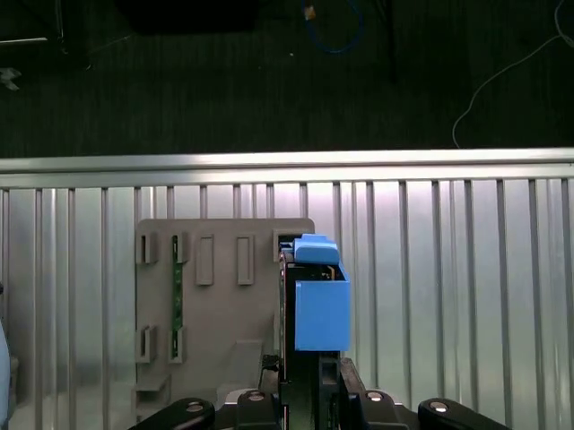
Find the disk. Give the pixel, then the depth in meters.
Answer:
(318, 290), 0.120 meters

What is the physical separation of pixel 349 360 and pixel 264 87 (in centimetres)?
123.6

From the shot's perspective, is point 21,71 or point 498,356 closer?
point 498,356

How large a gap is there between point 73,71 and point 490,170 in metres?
1.392

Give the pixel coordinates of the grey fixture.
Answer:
[211, 305]

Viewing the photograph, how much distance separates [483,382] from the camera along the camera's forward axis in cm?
41.9

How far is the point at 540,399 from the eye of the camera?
1.385 ft

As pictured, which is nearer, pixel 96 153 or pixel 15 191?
pixel 15 191

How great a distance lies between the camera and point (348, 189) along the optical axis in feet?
1.395

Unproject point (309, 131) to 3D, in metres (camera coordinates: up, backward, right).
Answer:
(0.312, -1.253, 0.079)

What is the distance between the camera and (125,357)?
416mm

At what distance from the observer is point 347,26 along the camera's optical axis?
126.5cm

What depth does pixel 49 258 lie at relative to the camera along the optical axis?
1.374 feet

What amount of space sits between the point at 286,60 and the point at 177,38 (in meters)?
0.399

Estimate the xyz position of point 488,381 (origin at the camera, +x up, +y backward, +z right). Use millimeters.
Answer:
(-193, -419, 240)

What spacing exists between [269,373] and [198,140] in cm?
120.5

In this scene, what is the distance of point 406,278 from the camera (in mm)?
423

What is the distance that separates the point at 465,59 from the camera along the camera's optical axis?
50.12 inches
